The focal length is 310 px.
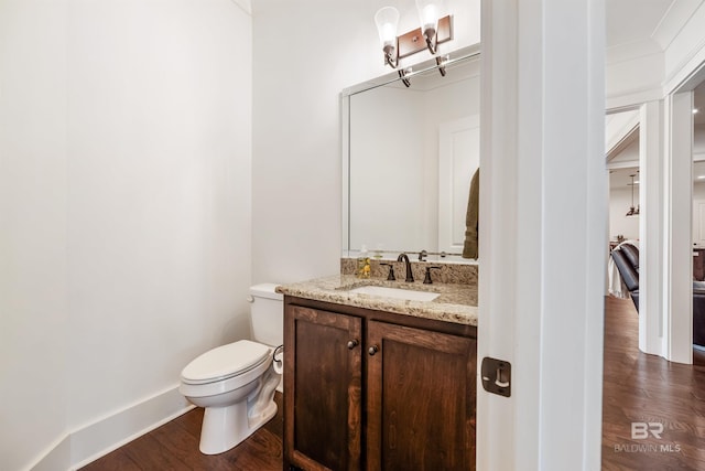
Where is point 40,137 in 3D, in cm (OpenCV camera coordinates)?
(-135, -42, 134)

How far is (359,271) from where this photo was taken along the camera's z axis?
1.90 metres

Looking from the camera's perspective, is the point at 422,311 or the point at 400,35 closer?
the point at 422,311

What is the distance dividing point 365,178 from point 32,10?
1677 millimetres

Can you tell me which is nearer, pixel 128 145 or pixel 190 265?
pixel 128 145

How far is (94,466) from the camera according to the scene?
1499 mm

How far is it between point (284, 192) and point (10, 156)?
133 centimetres

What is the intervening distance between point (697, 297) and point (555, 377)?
337 cm

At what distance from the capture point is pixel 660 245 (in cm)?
252

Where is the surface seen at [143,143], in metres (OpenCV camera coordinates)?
(-1.19, -0.52, 1.76)

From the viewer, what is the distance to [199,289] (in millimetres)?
2061

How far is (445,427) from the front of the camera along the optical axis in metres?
1.03

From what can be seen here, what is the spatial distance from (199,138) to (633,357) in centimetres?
379

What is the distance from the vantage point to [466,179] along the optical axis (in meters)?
1.66

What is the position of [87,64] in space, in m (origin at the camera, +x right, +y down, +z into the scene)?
(-1.31, -0.85, 1.54)

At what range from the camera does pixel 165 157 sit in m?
1.87

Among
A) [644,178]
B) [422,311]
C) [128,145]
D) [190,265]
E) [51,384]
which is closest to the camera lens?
[422,311]

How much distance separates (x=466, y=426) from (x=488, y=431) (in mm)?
575

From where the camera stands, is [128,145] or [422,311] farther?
[128,145]

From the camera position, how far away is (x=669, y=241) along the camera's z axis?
8.02ft

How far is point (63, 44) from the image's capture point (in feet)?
4.74

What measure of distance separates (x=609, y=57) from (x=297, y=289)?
2975 mm

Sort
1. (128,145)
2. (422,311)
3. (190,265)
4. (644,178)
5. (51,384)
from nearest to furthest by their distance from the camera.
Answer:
(422,311), (51,384), (128,145), (190,265), (644,178)
